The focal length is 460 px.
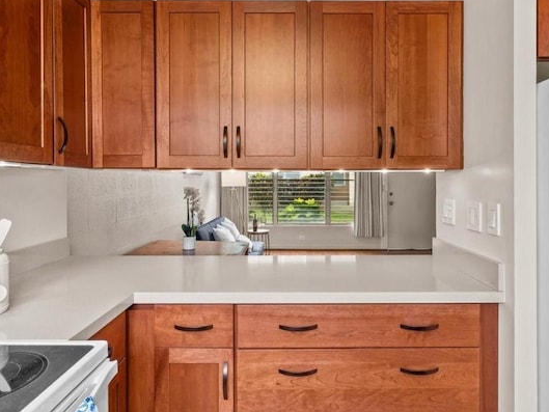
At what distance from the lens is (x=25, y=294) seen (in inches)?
66.4

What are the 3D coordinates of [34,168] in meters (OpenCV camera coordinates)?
(-1.06, -0.17, 2.08)

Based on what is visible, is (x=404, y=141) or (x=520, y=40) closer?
(x=520, y=40)

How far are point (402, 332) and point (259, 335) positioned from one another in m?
0.52

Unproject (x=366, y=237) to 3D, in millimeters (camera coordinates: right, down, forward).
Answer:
(1732, 583, 8691)

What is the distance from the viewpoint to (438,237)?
7.83 ft

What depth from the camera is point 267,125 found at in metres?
2.06

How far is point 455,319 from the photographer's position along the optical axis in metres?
1.69

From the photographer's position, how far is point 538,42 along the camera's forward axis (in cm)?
158

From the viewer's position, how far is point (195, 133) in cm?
207

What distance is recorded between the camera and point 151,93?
2.06m

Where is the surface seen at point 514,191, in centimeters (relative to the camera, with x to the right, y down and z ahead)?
(81, -5, 156)

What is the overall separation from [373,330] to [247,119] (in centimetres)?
104

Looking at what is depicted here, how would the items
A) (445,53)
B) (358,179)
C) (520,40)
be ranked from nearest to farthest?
(520,40)
(445,53)
(358,179)

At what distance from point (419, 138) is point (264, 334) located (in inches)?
42.2

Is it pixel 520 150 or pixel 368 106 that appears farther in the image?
pixel 368 106

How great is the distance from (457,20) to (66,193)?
82.4 inches

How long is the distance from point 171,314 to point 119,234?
81.6 inches

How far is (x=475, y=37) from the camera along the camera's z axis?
1.88m

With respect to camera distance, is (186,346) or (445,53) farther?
(445,53)

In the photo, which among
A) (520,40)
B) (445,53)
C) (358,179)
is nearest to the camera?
(520,40)

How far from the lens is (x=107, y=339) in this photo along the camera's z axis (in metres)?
1.48

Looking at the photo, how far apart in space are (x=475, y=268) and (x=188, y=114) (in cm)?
138
